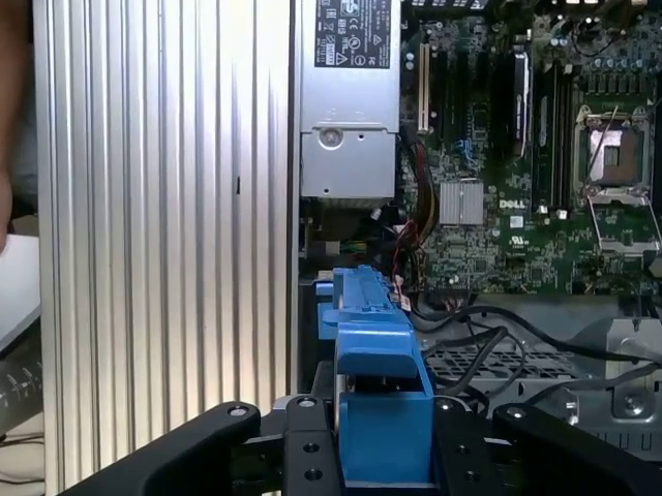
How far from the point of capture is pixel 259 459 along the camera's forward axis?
10.7 centimetres

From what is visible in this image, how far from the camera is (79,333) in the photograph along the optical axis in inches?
17.56

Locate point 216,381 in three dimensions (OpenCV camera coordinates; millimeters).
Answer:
(-126, 142, 452)

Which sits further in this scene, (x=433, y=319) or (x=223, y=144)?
(x=223, y=144)

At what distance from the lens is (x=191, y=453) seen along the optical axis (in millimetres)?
93

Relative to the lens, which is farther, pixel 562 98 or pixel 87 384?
pixel 87 384

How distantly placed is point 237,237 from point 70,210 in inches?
7.21

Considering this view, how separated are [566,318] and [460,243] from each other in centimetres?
14.2

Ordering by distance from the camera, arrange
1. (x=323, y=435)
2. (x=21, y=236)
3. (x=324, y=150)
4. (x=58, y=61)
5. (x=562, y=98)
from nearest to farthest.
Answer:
1. (x=323, y=435)
2. (x=324, y=150)
3. (x=562, y=98)
4. (x=58, y=61)
5. (x=21, y=236)

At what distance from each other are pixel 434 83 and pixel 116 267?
0.386 m

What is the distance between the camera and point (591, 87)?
1.319ft

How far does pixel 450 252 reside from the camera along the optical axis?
417mm

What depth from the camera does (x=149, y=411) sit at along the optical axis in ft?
1.475

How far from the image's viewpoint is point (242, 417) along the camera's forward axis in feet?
0.354

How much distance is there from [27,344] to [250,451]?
0.516 m

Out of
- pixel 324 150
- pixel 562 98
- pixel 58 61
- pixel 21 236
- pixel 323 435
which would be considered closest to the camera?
pixel 323 435

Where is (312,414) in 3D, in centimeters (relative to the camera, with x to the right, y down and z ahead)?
(-0.5, 4.4, 11.0)

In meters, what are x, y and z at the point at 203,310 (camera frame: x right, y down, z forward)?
(-0.139, 0.063, 0.449)

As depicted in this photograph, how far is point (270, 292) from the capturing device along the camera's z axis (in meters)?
0.451

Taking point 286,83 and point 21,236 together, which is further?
point 21,236

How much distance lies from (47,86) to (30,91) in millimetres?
174

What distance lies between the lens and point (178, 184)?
0.442 metres

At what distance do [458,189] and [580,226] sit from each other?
133 millimetres
